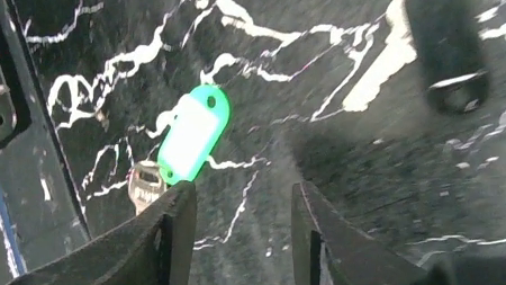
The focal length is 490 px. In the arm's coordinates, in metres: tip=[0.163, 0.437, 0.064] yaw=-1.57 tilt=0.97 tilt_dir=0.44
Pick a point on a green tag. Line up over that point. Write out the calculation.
Green tag: at (200, 122)
Going straight down, the gripper lands at: (307, 175)
Error right in the picture ≈ -0.050 m
Error up in the picture ≈ 0.021 m
Picture right, in the arm's axes = (cos(yaw), sin(yaw)) = (cos(-1.57), sin(-1.57)) = (0.001, -1.000)
Picture up, in the arm's axes = (-sin(yaw), cos(yaw)) = (1.000, 0.001)
Move = error right * picture right + error up * picture up = -0.050 * (0.001, -1.000) + 0.021 * (1.000, 0.001) = (0.021, 0.050) m
New position = tip + move = (0.163, 0.437) + (0.021, 0.050) = (0.184, 0.487) m
Length of the move = sqrt(0.021^2 + 0.050^2) = 0.054 m
Lined up before moving (within 0.02 m)? 0.054 >= 0.02, so no
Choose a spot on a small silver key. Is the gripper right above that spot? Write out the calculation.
Small silver key: at (147, 185)
Going straight down, the gripper lands at: (307, 175)
Error right in the picture ≈ -0.083 m
Error up in the picture ≈ -0.009 m
Picture right, in the arm's axes = (cos(yaw), sin(yaw)) = (cos(-1.57), sin(-1.57)) = (0.001, -1.000)
Picture up, in the arm's axes = (-sin(yaw), cos(yaw)) = (1.000, 0.001)
Move = error right * picture right + error up * picture up = -0.083 * (0.001, -1.000) + (-0.009) * (1.000, 0.001) = (-0.009, 0.083) m
New position = tip + move = (0.163, 0.437) + (-0.009, 0.083) = (0.154, 0.520) m
Length of the move = sqrt((-0.009)^2 + 0.083^2) = 0.083 m
Lined up (within 0.02 m)? 0.083 >= 0.02, so no
